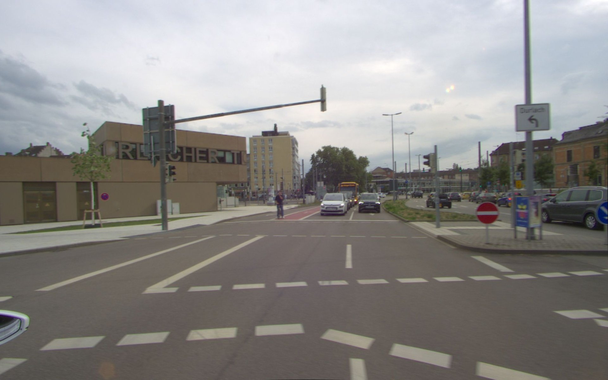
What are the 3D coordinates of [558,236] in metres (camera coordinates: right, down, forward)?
(8.03, 1.25, 9.83)

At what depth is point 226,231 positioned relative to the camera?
43.4 ft

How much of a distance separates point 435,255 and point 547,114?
210 inches

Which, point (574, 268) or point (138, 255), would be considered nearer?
point (574, 268)

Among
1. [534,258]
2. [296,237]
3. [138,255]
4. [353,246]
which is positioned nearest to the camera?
[534,258]

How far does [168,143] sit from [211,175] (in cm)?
1518

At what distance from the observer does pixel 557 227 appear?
13697 millimetres

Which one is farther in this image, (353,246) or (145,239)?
(145,239)

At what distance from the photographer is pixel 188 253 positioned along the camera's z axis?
8.01 meters

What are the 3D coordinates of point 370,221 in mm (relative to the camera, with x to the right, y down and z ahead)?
(3762, 1416, 17633)

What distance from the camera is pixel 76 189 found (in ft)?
77.1

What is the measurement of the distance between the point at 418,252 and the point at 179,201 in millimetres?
25117

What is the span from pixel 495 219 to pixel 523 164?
20.6 feet

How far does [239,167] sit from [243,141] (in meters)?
2.74

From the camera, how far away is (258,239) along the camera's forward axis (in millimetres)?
10408

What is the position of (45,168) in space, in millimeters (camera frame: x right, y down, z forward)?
(-18594, -1859, 22331)

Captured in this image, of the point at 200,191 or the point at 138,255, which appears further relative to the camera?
the point at 200,191

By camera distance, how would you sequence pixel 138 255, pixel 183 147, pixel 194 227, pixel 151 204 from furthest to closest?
pixel 183 147 → pixel 151 204 → pixel 194 227 → pixel 138 255

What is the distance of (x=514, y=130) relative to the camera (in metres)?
8.70

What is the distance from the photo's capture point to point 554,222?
14.9 meters

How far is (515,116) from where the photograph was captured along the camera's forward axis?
901 centimetres

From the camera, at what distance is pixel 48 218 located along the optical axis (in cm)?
2264

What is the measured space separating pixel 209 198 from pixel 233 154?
533 cm
